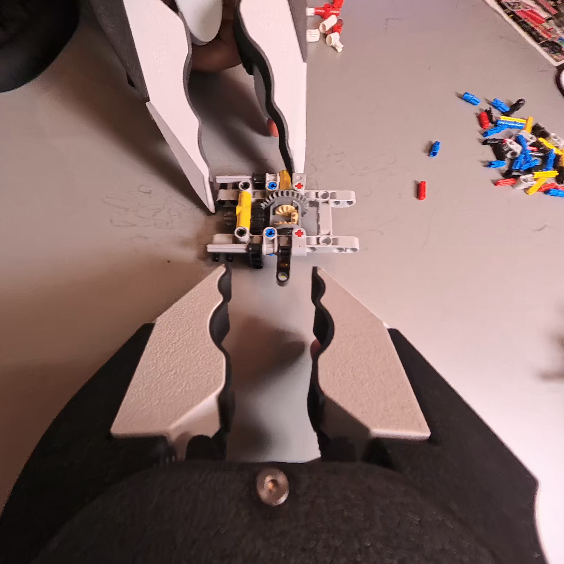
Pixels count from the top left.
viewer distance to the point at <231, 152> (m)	0.202
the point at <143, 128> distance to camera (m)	0.198
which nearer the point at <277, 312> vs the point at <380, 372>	point at <380, 372>
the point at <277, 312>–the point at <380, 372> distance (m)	0.095
